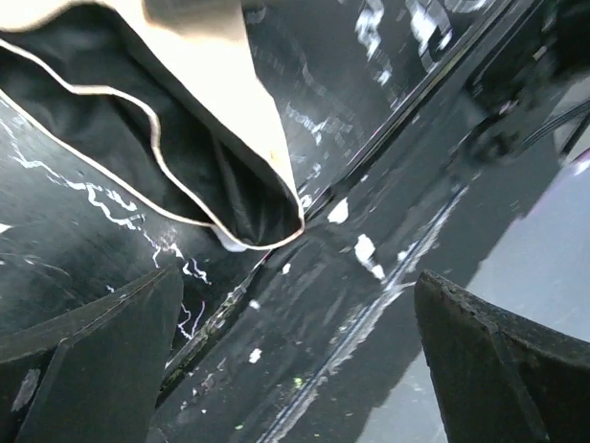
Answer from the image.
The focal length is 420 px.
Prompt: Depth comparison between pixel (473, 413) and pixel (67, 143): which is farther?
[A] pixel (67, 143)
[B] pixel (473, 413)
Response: A

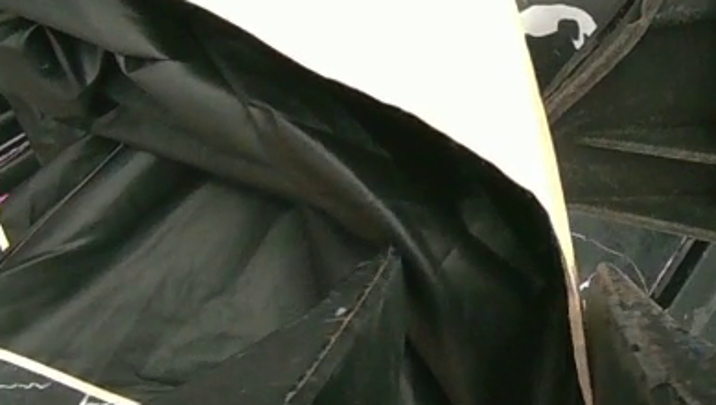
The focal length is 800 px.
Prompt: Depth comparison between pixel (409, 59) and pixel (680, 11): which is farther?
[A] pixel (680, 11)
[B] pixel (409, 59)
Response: A

